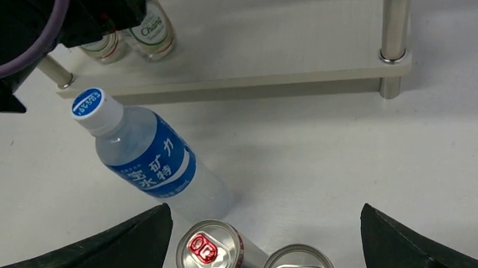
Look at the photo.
Query: How far should the end effector advance along its axis to be level with the metal leg at 397,49?
A. 47.9 cm B. 67.3 cm C. 34.1 cm D. 24.2 cm
Result: D.
Query: Tell me which way, left or right, the TCP should go for the metal leg at 397,49.
A. left B. right
Result: B.
